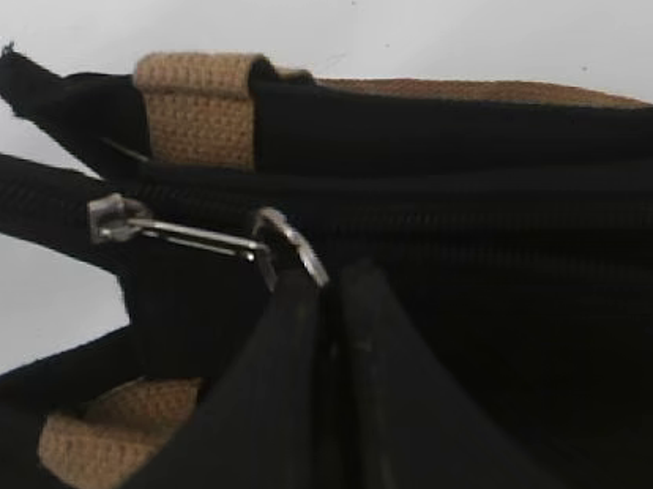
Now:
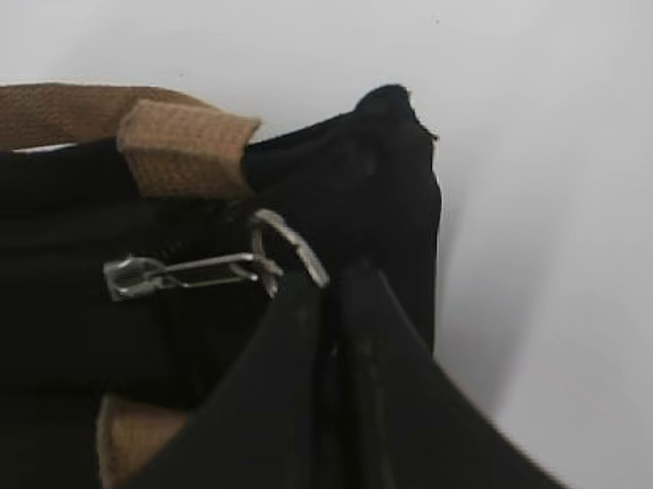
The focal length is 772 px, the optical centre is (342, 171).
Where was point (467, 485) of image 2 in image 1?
on the gripper
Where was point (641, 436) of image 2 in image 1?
out of view
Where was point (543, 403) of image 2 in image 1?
out of view
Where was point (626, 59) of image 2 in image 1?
out of view
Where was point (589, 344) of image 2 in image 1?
out of view
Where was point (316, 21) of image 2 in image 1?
out of view
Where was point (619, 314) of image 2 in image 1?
out of view
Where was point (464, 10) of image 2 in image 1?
out of view
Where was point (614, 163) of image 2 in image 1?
out of view
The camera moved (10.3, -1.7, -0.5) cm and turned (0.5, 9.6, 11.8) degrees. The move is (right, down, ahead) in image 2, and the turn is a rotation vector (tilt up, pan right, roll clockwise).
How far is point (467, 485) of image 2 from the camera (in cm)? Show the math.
Same point in image 1: it moves with the camera, so can't triangulate
Depth ≈ 6.7 cm
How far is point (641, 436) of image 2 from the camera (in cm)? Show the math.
Same point in image 1: out of view, so can't triangulate
Depth ≈ 28.6 cm
